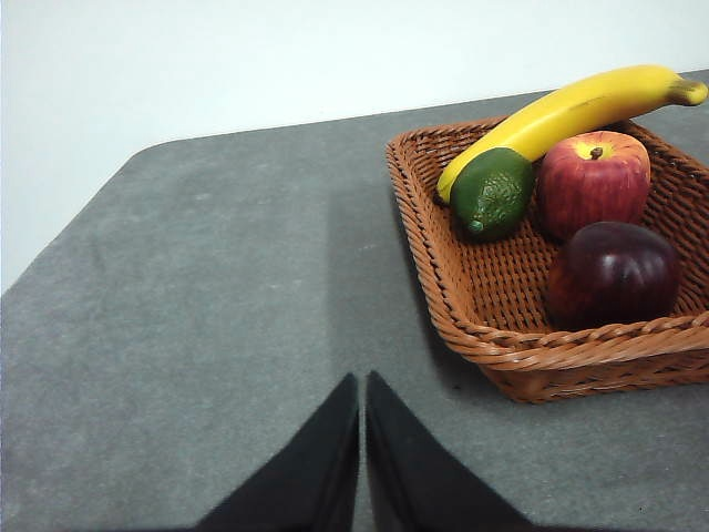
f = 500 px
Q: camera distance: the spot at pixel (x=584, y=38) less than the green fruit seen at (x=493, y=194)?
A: no
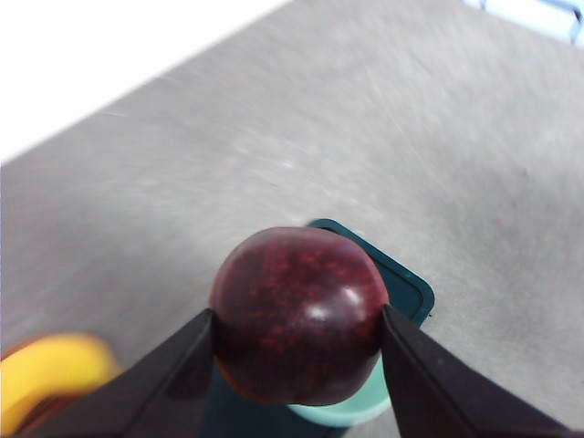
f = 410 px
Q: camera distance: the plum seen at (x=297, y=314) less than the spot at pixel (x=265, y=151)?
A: yes
